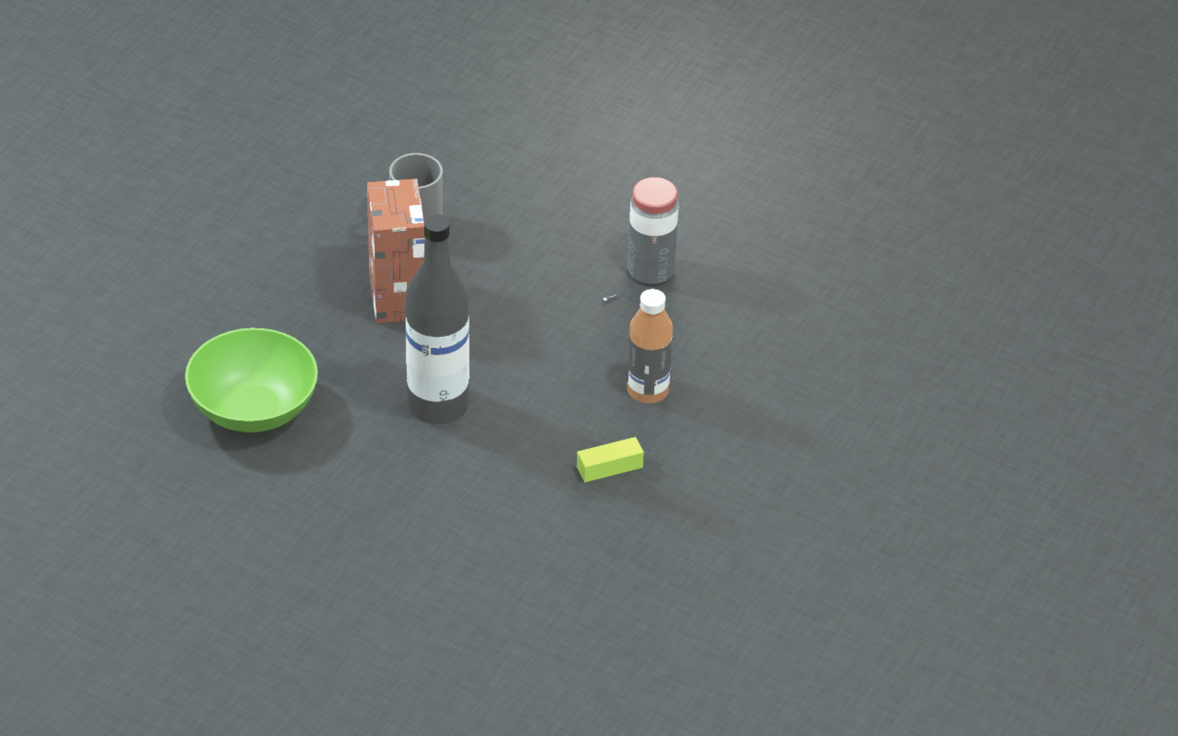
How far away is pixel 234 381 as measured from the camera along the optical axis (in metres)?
4.312

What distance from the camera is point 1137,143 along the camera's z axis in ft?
15.385

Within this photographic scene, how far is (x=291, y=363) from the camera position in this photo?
4308mm

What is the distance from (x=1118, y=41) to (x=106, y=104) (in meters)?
1.402

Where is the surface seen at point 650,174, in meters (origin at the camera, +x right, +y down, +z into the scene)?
(0.081, -0.258, 4.618)

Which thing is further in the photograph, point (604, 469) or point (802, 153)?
point (802, 153)

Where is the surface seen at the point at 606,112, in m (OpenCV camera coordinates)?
(0.024, -0.346, 4.706)

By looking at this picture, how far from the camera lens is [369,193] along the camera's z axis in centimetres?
433.7

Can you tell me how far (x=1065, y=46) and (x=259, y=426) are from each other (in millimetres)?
1337

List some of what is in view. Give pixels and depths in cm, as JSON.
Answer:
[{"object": "bowl", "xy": [251, 379], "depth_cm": 431.7}, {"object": "jar", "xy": [652, 231], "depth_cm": 439.4}]

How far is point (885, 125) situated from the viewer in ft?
15.425

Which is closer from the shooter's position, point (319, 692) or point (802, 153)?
point (319, 692)

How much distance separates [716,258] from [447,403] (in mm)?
459

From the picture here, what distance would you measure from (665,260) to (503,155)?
0.326m

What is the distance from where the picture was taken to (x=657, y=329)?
4.233 meters

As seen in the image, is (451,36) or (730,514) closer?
(730,514)

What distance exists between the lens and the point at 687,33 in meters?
4.830

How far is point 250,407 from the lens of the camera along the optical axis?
428.5 centimetres
